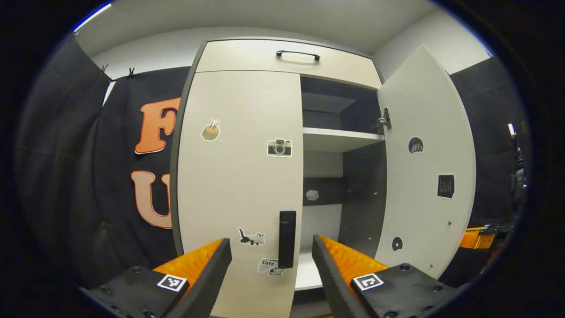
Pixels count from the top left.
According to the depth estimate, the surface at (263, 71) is 35.6 centimetres from the camera.
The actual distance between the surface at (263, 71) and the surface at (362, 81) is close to 27.3 centimetres.
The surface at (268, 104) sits 34.3 centimetres from the camera.
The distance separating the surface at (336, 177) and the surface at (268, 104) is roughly 46.5 centimetres.
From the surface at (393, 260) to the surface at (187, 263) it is 45.4 centimetres.
